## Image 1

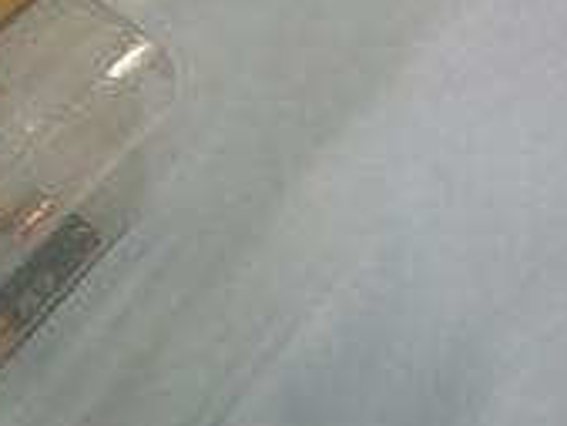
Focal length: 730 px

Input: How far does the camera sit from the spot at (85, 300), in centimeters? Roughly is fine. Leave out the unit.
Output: 23
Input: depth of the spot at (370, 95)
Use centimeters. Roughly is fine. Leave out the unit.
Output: 27
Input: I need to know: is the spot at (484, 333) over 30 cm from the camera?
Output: no
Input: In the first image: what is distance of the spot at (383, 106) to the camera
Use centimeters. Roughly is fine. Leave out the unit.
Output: 27
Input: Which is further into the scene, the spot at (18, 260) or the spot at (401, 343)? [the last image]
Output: spot at (401, 343)
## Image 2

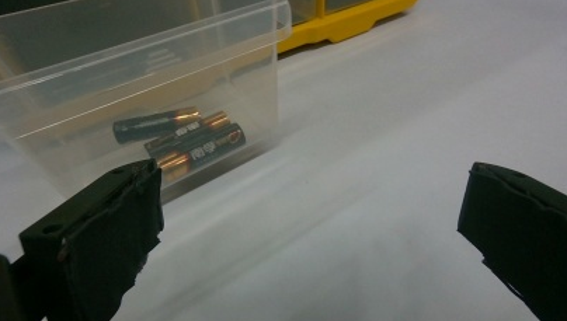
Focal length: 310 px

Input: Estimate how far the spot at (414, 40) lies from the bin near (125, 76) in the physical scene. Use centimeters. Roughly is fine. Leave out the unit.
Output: 29
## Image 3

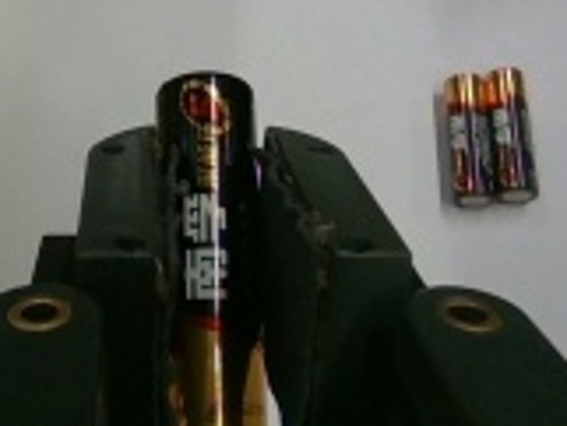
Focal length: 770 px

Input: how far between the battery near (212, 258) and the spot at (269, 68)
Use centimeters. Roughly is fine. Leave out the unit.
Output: 23
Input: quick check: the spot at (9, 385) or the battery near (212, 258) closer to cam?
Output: spot at (9, 385)
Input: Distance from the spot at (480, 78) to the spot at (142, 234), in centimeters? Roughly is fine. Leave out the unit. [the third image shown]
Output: 24
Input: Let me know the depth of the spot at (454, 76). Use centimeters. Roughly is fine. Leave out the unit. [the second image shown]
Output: 26
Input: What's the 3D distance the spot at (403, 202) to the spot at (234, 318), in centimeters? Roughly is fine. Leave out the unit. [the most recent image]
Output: 20
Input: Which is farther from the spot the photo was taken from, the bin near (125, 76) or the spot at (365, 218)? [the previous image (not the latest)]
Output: spot at (365, 218)
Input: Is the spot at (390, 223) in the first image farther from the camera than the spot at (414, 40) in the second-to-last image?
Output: no
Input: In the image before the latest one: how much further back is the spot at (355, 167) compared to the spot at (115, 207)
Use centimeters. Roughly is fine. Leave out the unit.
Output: 12
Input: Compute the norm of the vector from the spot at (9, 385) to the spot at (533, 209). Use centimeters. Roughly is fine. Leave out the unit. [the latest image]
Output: 26
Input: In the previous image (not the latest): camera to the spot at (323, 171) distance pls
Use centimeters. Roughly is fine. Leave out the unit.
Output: 19
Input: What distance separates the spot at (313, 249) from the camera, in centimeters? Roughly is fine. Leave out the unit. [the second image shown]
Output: 15
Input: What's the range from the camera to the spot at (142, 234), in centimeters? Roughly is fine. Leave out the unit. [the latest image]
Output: 8
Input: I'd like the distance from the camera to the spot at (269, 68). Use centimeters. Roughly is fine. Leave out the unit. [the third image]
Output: 31
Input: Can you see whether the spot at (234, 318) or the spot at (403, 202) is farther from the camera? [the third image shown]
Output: spot at (403, 202)
